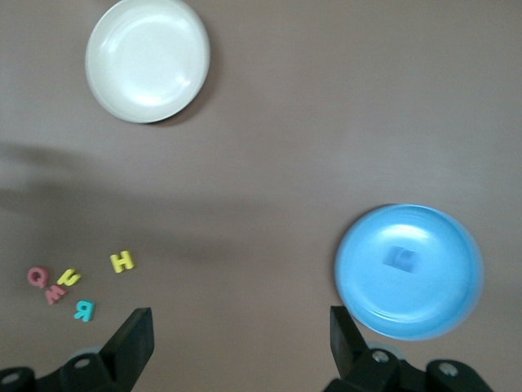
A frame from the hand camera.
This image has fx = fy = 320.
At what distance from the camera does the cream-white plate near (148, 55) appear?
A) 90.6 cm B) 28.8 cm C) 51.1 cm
C
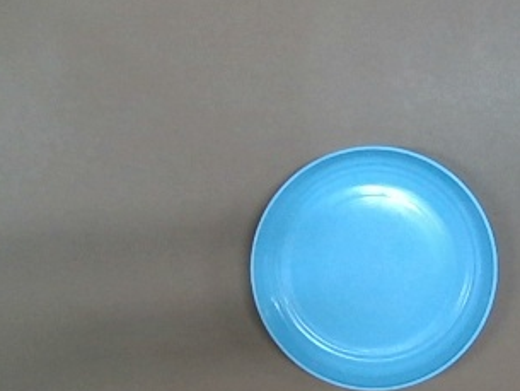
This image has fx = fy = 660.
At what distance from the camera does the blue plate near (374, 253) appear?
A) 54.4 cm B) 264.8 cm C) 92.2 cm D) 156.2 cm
A
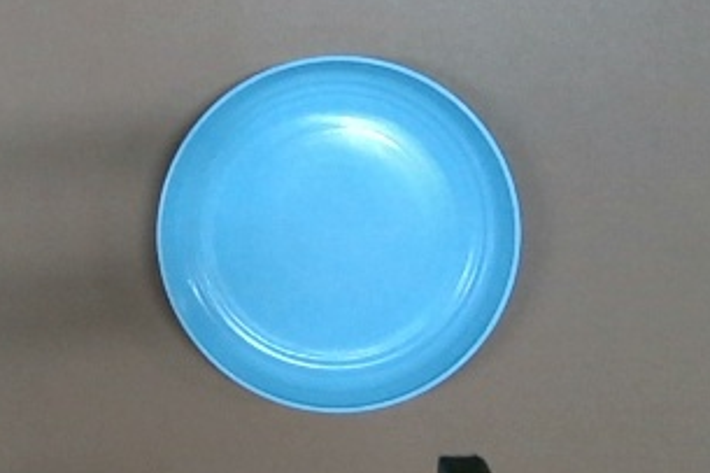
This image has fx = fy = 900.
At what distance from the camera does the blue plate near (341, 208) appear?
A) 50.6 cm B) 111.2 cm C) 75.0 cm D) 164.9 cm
A
